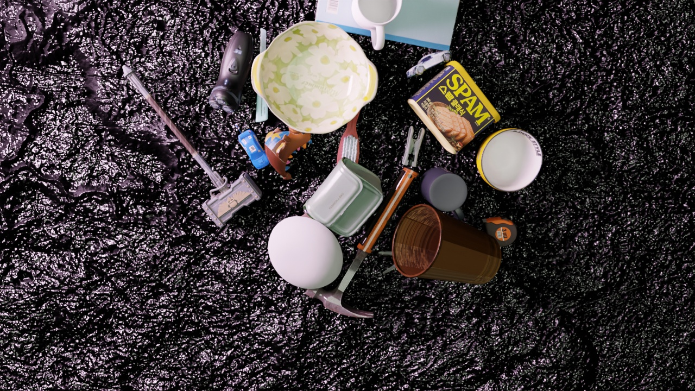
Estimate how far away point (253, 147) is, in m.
0.882
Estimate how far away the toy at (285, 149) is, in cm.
92.1
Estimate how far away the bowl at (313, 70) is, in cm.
88.5
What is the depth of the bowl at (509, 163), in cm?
94.2
